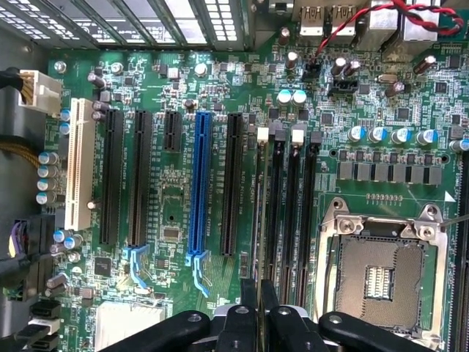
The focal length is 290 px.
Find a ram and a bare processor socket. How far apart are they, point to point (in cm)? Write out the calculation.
Ram: at (256, 220), depth ≈ 18.8 cm
Bare processor socket: at (377, 275), depth ≈ 18.0 cm
Gap in the image plane ≈ 8.3 cm
Depth gap = 18.8 - 18.0 = 0.8 cm
Distance = √(gap in the image plane² + depth gap²) = √(8.3² + 0.8²) = 8.3 cm
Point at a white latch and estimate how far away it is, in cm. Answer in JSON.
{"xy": [262, 134], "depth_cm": 16.9}
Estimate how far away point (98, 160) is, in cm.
19.9
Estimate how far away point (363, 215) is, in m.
0.178
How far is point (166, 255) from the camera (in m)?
0.195
